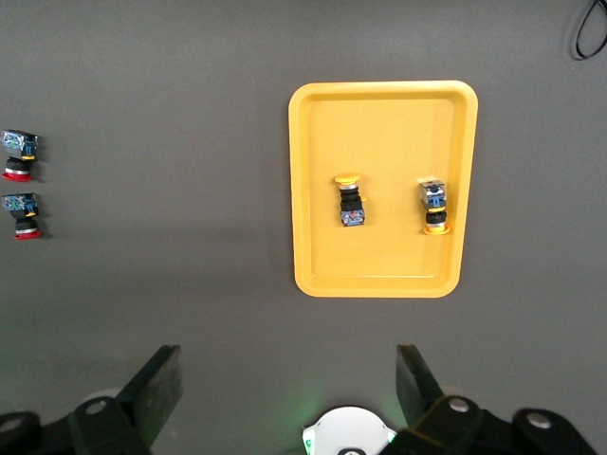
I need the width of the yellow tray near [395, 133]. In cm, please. 26.5 cm wide.
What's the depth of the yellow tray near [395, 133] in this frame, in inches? Somewhere near 21.8 in.
